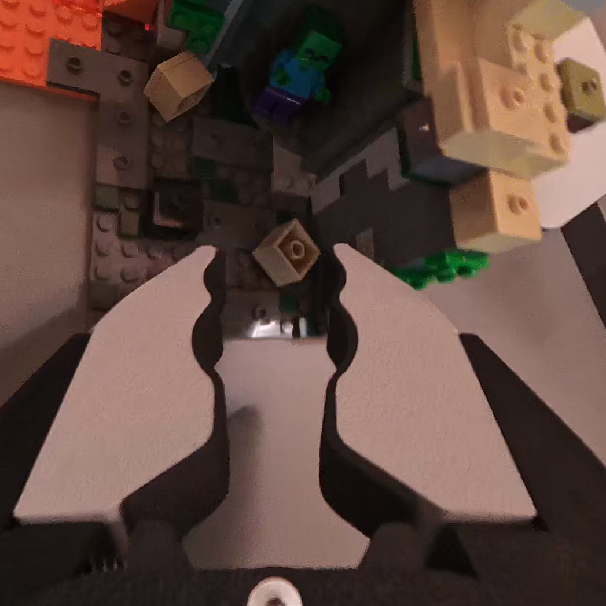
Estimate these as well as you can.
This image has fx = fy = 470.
**Question:** which is deeper the spot at pixel column 330, row 366 or the spot at pixel column 458, row 572
**Answer:** the spot at pixel column 330, row 366

**Question:** How much distance separates the camera from the spot at pixel column 395, row 322?
**Answer:** 0.099 meters

**Question:** What's the range from the camera to the spot at pixel column 245, row 160?
**Answer:** 0.172 meters

